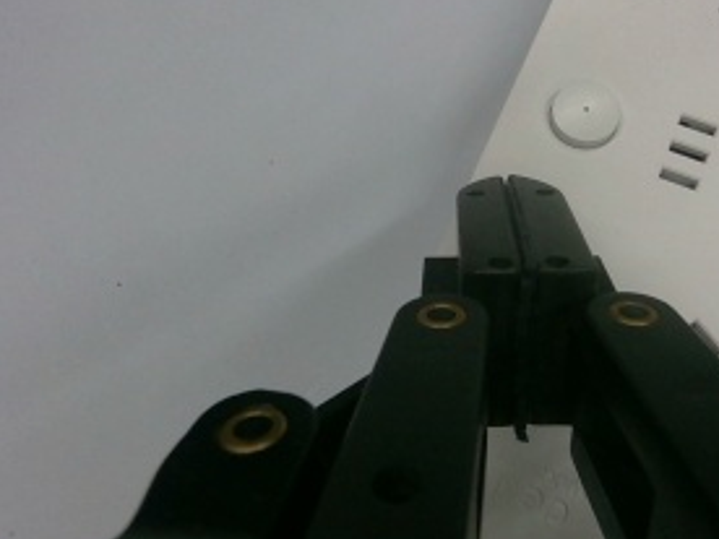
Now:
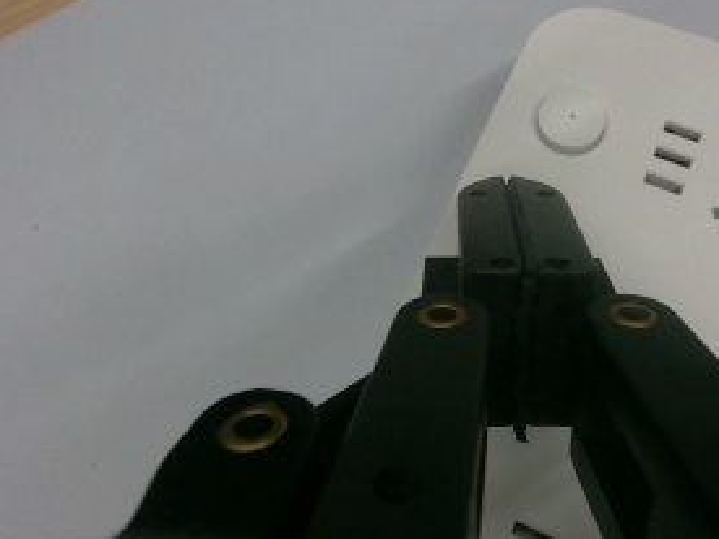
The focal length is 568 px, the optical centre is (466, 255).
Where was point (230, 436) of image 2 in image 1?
on the gripper
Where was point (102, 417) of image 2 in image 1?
[274, 126]
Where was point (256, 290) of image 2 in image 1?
[403, 23]
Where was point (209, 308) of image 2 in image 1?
[362, 38]
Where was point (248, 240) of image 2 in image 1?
out of view
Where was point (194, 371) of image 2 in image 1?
[353, 87]
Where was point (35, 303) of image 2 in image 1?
[202, 41]
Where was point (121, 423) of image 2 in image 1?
[291, 129]
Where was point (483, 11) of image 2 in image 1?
out of view
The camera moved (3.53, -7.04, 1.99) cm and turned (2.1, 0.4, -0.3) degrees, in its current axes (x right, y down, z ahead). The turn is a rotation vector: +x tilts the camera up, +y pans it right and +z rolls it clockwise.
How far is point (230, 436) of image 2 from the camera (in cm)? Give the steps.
Same point in image 1: it moves with the camera, so can't triangulate
Depth ≈ 6.0 cm
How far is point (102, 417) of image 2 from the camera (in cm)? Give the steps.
Same point in image 1: (274, 126)
Lens distortion: small
Corrected for the turn = (274, 126) rotated by (-2.1, -0.4, 0.3) degrees = (272, 146)
Shift in y = 146 − 417 = -271 px
Pixels from centre = 146 − 255 = -109 px
Depth = (focal length × move down − pixels from centre × move ahead) ÷ shift = (568 × (-7.04) − (-109) × 1.99) ÷ (-271) = (-3998.72 − (-216.91)) ÷ (-271) = -3781.81 ÷ (-271) = 14.0 cm
